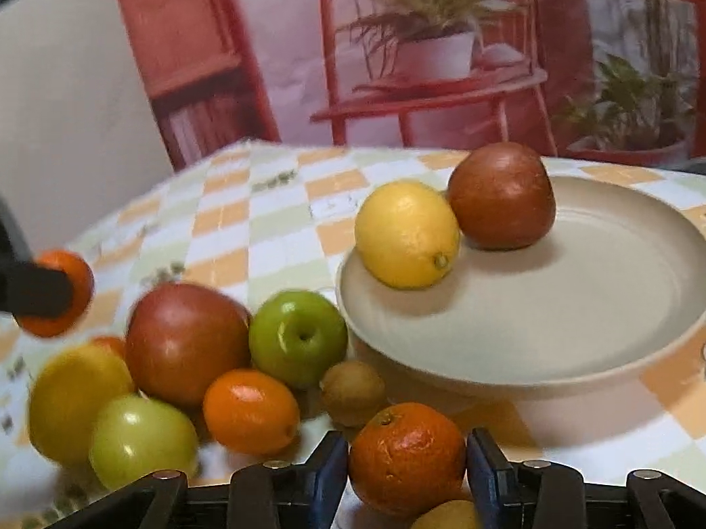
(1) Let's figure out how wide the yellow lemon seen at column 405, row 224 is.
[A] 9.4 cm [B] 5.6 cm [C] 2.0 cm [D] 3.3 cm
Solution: B
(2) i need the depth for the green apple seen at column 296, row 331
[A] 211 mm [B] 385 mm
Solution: A
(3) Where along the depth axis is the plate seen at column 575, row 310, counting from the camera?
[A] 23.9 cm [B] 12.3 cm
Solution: A
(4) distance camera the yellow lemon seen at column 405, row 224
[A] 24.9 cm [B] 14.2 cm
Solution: A
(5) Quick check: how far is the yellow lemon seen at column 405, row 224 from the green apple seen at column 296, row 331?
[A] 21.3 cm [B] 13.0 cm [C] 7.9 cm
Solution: C
